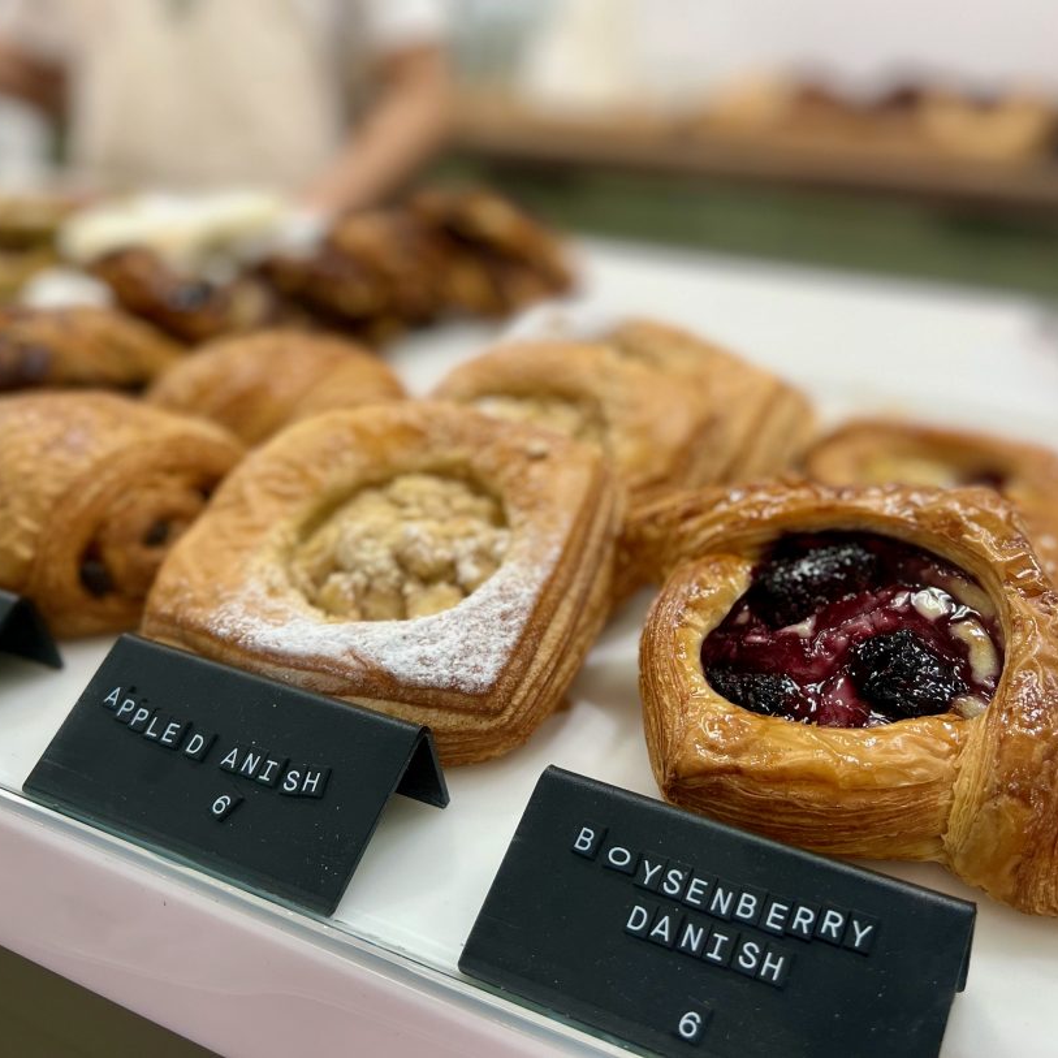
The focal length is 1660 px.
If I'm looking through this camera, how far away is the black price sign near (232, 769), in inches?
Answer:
13.9 inches
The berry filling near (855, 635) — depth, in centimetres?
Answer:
35.7 centimetres
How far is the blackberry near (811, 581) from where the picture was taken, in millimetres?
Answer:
368 millimetres
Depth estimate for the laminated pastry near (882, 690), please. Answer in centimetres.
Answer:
34.9 centimetres
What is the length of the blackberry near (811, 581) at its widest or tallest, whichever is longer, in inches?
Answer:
1.2 inches
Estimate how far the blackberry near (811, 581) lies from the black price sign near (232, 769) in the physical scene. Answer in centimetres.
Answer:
13.2 centimetres
